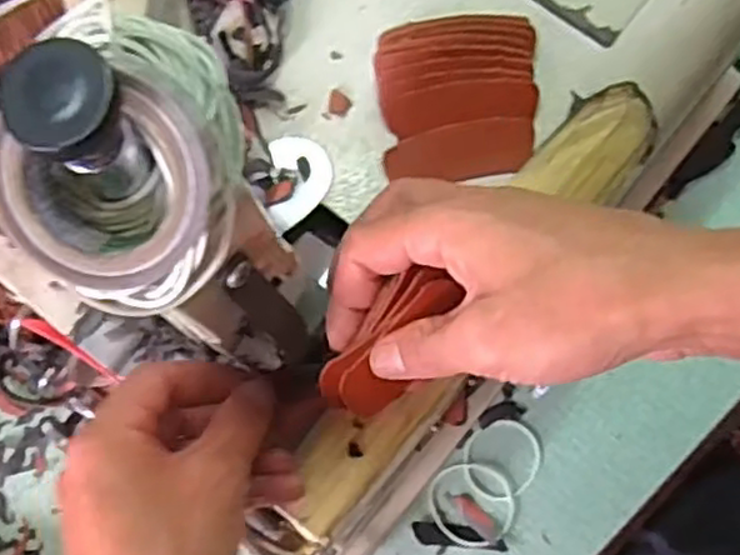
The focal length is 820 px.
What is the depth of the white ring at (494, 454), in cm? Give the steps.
Edge pixels: (511, 416), (511, 504)
Physical span ≈ 5.4 cm
Span in the image = 504 - 416 = 88 px
Distance = focal length × physical span / span in the image = 820 × 5.4 / 88 = 50.3 cm
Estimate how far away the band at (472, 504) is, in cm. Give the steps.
Edge pixels: (426, 504), (517, 504)
Physical span ≈ 5.4 cm
Span in the image = 517 - 426 = 91 px
Distance = focal length × physical span / span in the image = 820 × 5.4 / 91 = 48.7 cm
